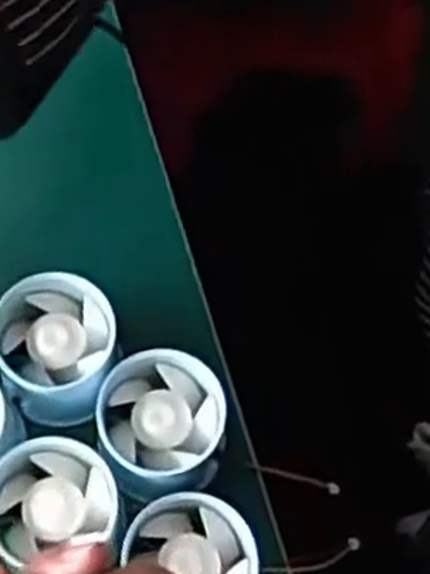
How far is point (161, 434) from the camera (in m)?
0.386
